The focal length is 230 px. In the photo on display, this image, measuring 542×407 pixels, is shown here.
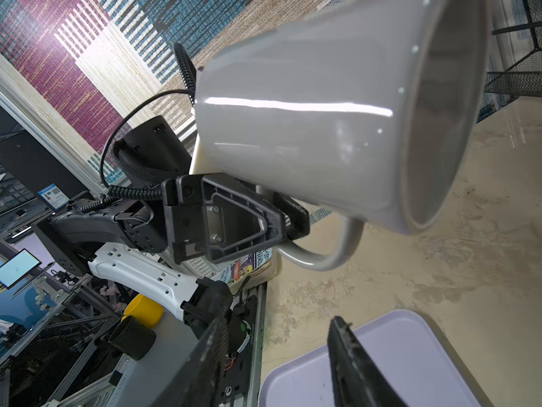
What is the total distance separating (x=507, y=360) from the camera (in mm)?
229

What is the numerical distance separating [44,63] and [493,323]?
975 mm

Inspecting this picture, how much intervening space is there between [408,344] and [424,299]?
67 mm

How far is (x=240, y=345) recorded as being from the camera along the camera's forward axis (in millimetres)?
460

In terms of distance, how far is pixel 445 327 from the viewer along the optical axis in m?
0.282

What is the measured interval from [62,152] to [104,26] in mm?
327

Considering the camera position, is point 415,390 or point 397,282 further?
point 397,282

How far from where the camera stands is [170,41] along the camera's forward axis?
53.9 centimetres

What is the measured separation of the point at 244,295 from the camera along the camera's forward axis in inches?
23.81

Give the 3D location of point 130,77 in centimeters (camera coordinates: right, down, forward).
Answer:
(-34.8, -29.3, 57.5)

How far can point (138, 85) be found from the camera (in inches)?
22.94

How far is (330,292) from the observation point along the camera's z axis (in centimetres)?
43.7

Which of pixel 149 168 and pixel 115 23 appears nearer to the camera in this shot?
pixel 149 168

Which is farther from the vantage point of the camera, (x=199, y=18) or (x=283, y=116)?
(x=199, y=18)

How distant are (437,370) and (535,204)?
0.267m

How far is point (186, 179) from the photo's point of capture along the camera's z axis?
17.5 centimetres

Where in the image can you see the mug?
(308, 141)

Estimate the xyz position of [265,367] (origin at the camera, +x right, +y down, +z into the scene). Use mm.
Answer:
(-10, 271, 407)
